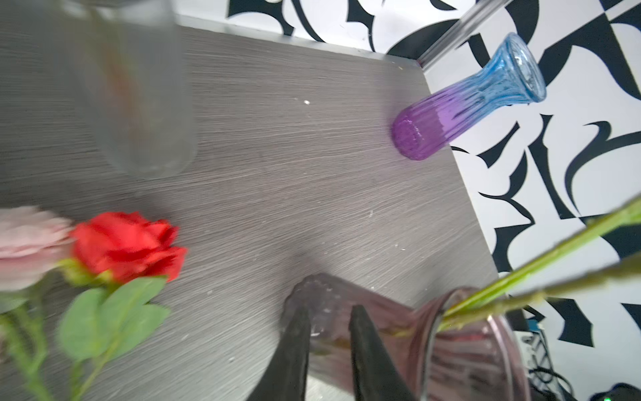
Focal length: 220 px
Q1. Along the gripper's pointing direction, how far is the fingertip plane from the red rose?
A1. For the fingertips to be even with the red rose, the arm must advance 8.3 centimetres.

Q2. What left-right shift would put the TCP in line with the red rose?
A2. For the fingers to line up with the red rose, the hand should shift 16.3 centimetres left.

